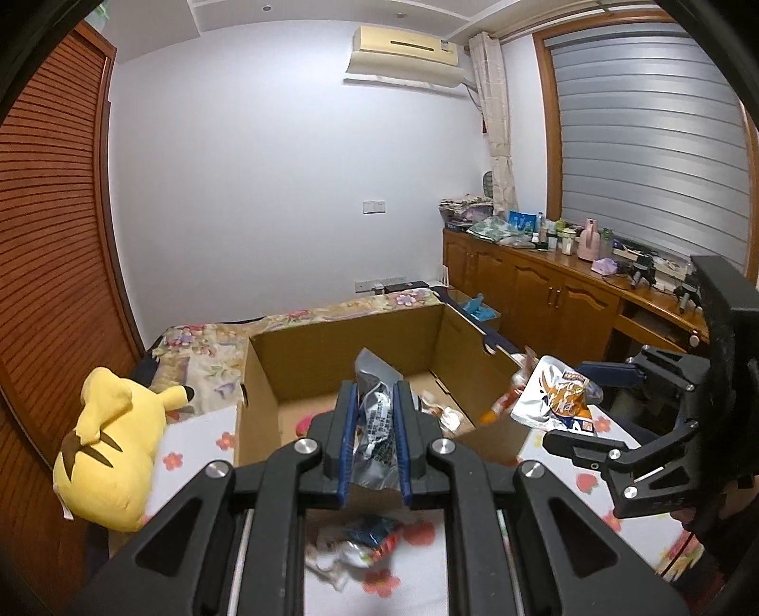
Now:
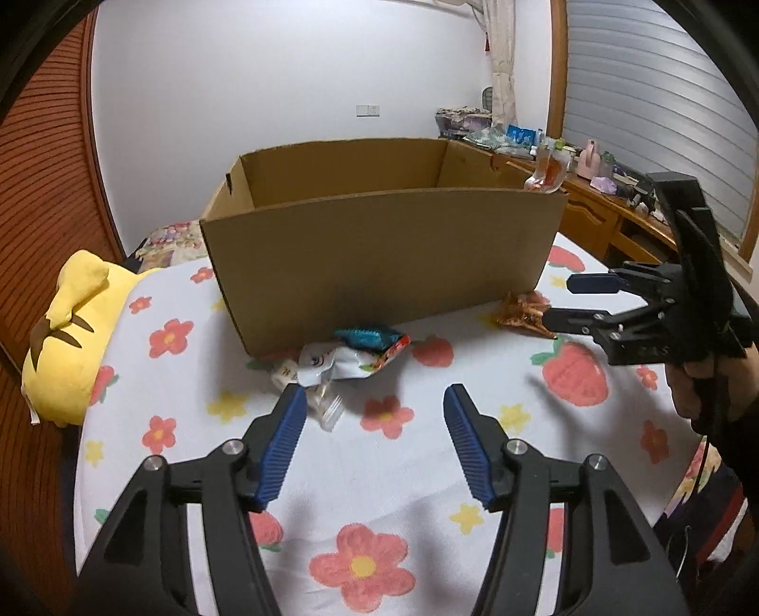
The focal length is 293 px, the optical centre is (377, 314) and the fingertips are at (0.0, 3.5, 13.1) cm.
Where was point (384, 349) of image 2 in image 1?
[379, 543]
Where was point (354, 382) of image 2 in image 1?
[357, 567]
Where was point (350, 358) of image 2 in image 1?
[354, 550]
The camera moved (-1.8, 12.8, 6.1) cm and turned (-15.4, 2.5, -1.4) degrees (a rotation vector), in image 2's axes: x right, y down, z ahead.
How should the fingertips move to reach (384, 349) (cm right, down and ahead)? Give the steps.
Match in image 1: (379, 543)
Lens distortion: too large to triangulate
Depth ≈ 19.7 cm
Right of the camera = (x − centre x) × depth / focal length = (384 − 377) × 19.7 / 293 = 0.5 cm
Down from the camera = (y − centre y) × depth / focal length = (349 − 314) × 19.7 / 293 = 2.4 cm
From the fingertips = (right, down, depth) − fingertips = (0.5, 2.4, 19.7) − (0.0, 3.5, 13.1) = (0.5, -1.1, 6.6) cm
Between the fingers? no
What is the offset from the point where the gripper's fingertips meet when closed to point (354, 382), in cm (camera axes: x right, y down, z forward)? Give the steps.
Match in image 1: (357, 567)
Lens distortion: too large to triangulate
Depth ≈ 21.0 cm
Right of the camera = (x − centre x) × depth / focal length = (354 − 377) × 21.0 / 293 = -1.6 cm
Down from the camera = (y − centre y) × depth / focal length = (382 − 314) × 21.0 / 293 = 4.9 cm
From the fingertips = (right, down, depth) − fingertips = (-1.6, 4.9, 21.0) − (0.0, 3.5, 13.1) = (-1.6, 1.4, 7.9) cm
Between the fingers? no
